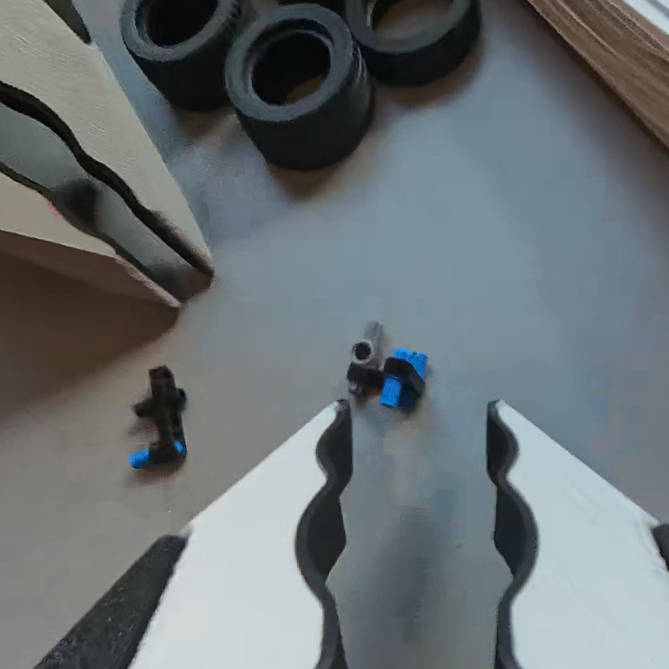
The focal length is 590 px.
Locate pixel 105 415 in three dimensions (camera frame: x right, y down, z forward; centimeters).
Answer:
(-7.3, 3.0, 20.7)

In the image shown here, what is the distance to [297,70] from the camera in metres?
0.228

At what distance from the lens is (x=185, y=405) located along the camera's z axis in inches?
7.81

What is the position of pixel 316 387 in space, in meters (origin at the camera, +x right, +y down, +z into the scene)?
(-0.004, 0.018, 0.185)

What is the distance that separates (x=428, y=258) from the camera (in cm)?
18.9

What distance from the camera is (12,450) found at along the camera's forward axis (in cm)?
21.4

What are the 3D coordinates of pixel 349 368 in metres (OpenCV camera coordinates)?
(0.006, 0.012, 0.176)

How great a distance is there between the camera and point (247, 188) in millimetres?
224

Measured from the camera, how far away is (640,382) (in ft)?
0.497

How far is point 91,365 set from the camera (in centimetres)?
21.7

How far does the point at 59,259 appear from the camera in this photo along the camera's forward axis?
7.67 inches

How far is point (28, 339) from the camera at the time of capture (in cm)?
23.1
